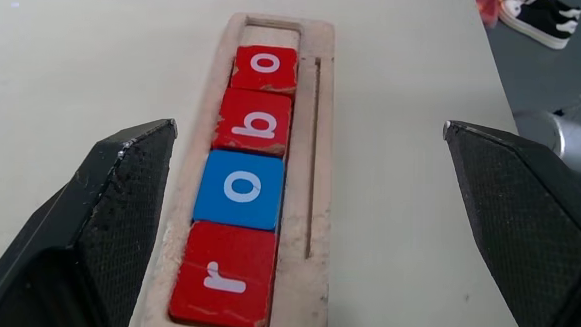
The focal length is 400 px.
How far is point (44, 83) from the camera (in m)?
0.194
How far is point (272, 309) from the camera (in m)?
0.130
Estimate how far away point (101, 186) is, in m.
0.066
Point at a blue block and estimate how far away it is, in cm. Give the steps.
Location: (242, 184)
Edges: (200, 184), (281, 195)
Apparent size = √((281 - 200)² + (195 - 184)²) = 82 px
Real size ≈ 3.2 cm
Depth = focal length × real size / apparent size = 400 × 3.2 / 82 = 15.6 cm
